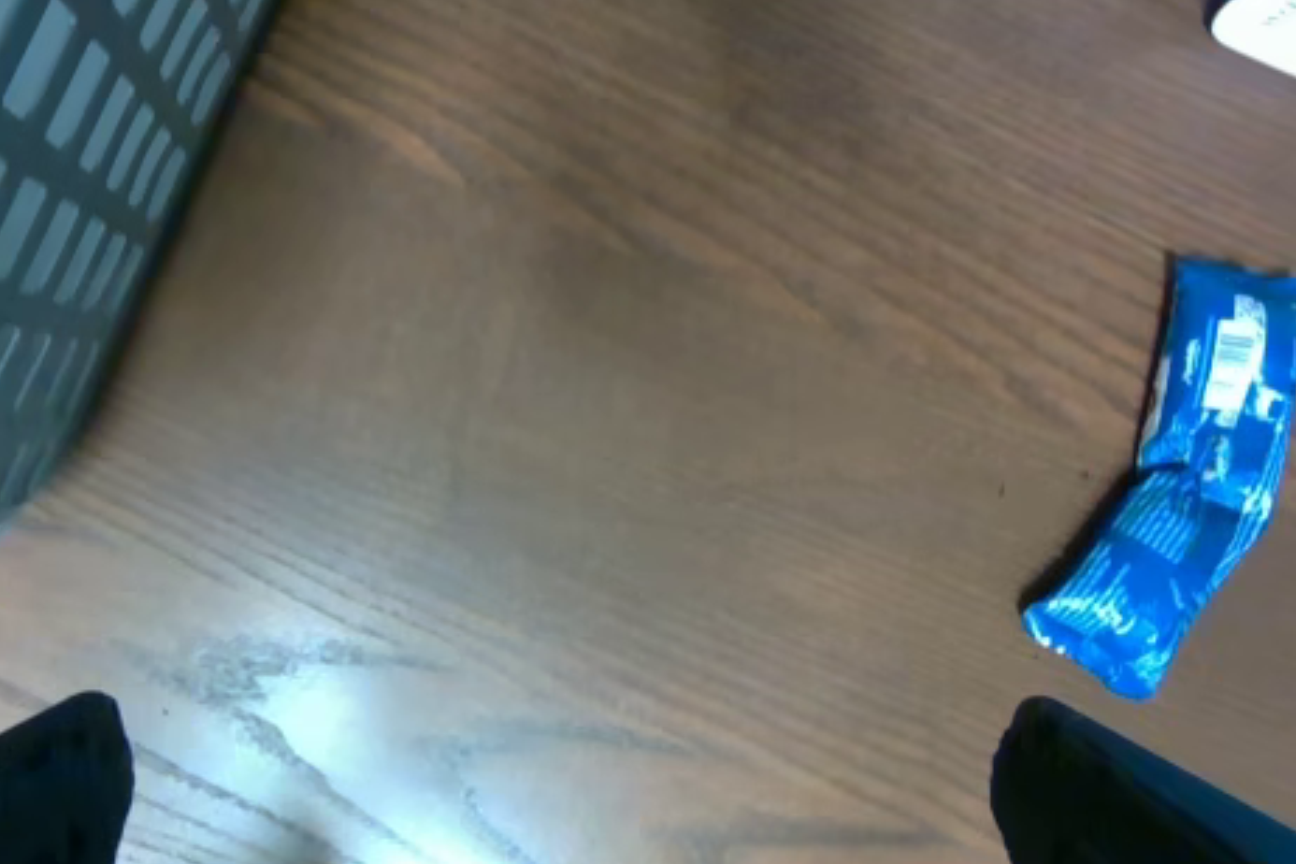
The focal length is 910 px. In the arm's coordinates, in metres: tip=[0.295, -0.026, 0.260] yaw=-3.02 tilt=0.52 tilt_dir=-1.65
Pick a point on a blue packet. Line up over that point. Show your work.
Blue packet: at (1182, 531)
Spot straight below the gripper: (478, 542)
Error right in the picture: about 0.284 m
Error up in the picture: about 0.006 m
Picture right, in the arm's axes = (cos(yaw), sin(yaw)) = (cos(-3.02), sin(-3.02)) = (-0.993, -0.121)
Picture up, in the arm's axes = (-sin(yaw), cos(yaw)) = (0.121, -0.993)
Move = error right * picture right + error up * picture up = 0.284 * (-0.993, -0.121) + 0.006 * (0.121, -0.993) = (-0.281, -0.040) m
Goal = tip + move = (0.295, -0.026) + (-0.281, -0.040) = (0.014, -0.066) m
Distance to move = sqrt((-0.281)^2 + (-0.040)^2) = 0.284 m
Already lined up (within 0.02 m)? 0.284 >= 0.02, so no
